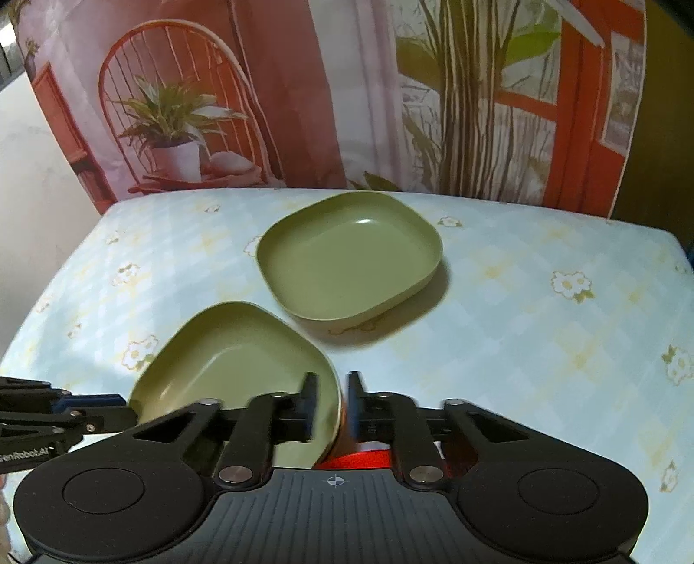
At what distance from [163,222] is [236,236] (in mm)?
160

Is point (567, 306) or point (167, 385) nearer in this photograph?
point (167, 385)

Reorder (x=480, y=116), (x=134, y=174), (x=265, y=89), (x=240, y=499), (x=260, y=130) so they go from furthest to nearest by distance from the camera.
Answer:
(x=134, y=174) > (x=260, y=130) > (x=265, y=89) > (x=480, y=116) > (x=240, y=499)

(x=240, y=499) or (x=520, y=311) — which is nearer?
(x=240, y=499)

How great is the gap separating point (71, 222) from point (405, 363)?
1199mm

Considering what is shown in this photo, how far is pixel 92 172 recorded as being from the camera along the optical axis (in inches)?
25.57

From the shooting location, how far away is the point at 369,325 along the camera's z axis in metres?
0.252

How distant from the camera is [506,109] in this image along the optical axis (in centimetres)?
27.9

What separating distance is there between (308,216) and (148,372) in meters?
0.210

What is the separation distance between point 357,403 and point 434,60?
0.363m

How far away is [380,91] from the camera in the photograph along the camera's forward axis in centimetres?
33.2

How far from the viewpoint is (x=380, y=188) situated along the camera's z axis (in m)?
0.451

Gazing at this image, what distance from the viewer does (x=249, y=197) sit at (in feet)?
1.382

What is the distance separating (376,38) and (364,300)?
299mm

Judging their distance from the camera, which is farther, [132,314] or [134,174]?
[134,174]

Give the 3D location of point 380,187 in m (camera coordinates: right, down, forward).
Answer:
(0.072, -0.169, 0.450)

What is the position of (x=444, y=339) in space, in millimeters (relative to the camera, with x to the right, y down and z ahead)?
(84, 27, 230)

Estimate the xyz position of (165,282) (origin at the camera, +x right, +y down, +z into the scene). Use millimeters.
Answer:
(-190, -24, 336)

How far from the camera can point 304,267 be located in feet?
0.980

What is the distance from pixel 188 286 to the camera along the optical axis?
0.324 m

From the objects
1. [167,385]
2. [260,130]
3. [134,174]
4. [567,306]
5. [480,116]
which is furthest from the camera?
[134,174]

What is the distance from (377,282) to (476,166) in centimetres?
23.1

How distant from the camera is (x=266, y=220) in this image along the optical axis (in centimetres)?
37.3
